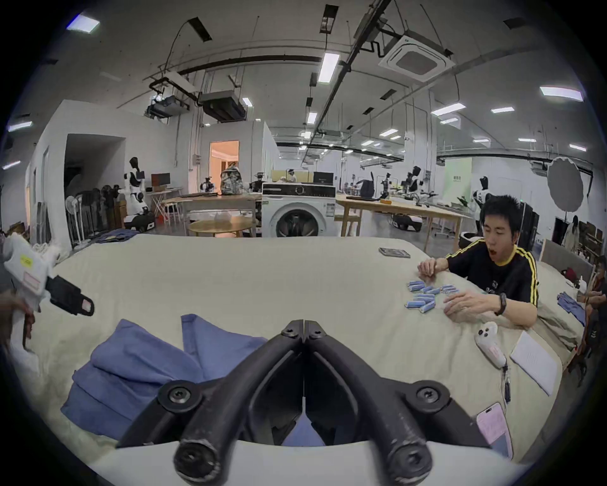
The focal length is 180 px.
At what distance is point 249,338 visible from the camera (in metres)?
0.301

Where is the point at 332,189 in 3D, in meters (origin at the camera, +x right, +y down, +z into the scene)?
(0.233, -0.430, 1.377)

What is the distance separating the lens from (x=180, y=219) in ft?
12.316

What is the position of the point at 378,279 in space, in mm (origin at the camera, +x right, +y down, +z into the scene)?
(251, 122, 558)

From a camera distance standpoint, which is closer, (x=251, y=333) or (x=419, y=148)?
(x=251, y=333)

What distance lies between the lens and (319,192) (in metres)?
1.367

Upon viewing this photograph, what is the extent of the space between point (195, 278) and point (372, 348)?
53.6 cm

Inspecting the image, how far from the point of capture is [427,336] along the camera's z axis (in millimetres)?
312

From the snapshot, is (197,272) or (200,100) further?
(200,100)

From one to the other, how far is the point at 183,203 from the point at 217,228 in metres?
0.408

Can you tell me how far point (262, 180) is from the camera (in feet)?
8.890

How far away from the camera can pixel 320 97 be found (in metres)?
6.392

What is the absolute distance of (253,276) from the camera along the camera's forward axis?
1.810ft

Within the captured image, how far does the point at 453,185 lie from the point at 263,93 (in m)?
8.022

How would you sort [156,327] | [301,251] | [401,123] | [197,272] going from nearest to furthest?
1. [156,327]
2. [197,272]
3. [301,251]
4. [401,123]

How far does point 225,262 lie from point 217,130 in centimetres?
664.0

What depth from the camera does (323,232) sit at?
149.0 cm

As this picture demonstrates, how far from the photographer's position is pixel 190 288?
17.75 inches

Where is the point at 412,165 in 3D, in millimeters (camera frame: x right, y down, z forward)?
(3908, -2770, 5287)

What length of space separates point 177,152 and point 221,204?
17.695ft

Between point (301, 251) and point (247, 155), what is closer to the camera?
point (301, 251)

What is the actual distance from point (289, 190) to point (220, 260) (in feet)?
2.854

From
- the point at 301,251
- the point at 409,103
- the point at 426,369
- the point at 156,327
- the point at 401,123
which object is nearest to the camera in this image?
the point at 426,369
